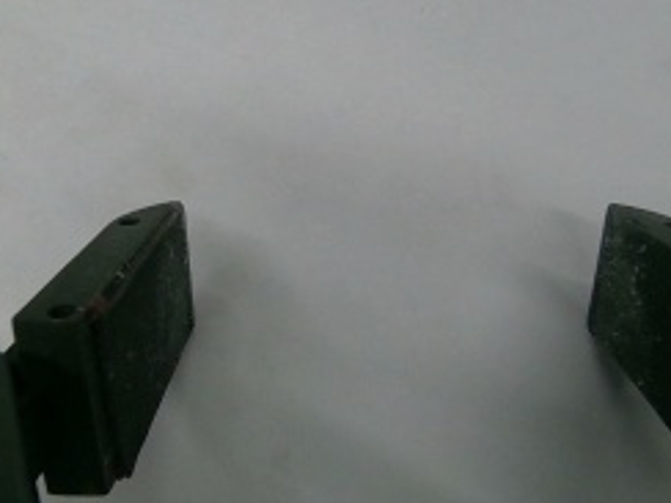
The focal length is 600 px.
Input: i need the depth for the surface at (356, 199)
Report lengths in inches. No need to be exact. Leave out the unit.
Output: 4
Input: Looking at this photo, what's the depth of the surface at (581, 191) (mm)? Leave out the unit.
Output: 114
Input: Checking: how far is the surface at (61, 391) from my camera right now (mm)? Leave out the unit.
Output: 62
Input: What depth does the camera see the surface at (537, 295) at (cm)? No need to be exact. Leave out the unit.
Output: 10
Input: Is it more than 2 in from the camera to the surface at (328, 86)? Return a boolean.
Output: True
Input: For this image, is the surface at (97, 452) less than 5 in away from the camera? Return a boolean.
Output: True
